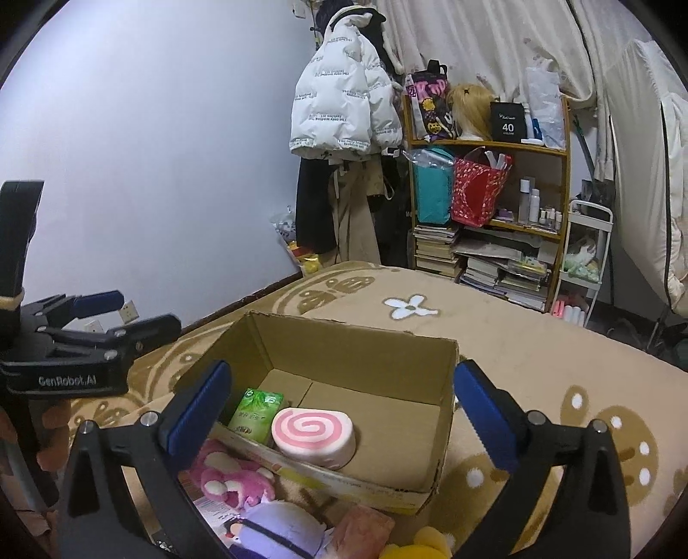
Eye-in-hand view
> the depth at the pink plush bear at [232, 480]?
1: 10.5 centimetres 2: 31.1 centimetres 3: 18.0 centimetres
3
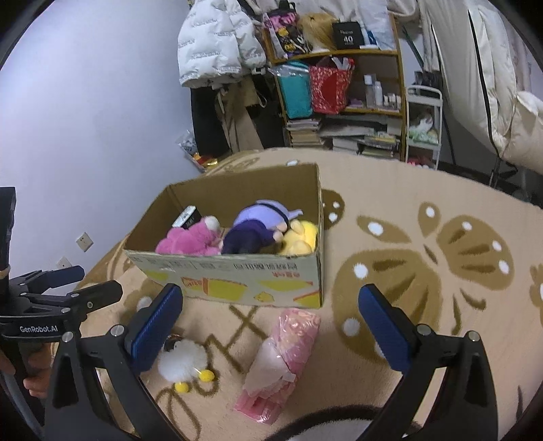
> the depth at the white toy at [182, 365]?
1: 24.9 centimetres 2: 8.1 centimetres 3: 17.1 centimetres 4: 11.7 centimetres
3
